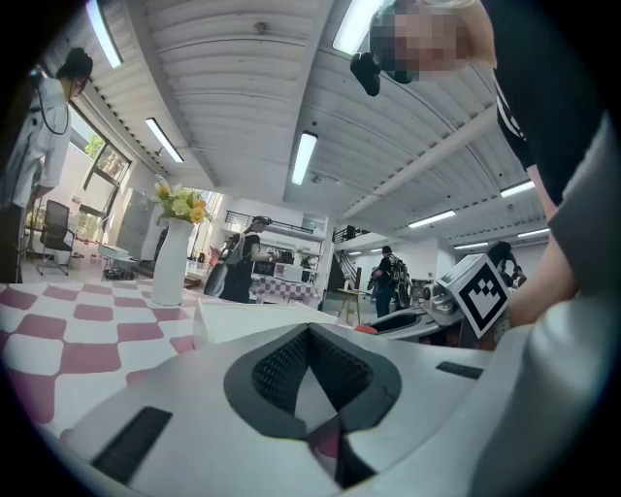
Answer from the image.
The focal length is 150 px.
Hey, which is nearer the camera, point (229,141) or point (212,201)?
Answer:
Pretty sure it's point (229,141).
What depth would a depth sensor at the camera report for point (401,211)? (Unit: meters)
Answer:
It's about 3.59 meters away.
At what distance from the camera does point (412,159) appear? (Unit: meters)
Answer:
1.89 meters.
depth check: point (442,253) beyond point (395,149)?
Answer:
yes
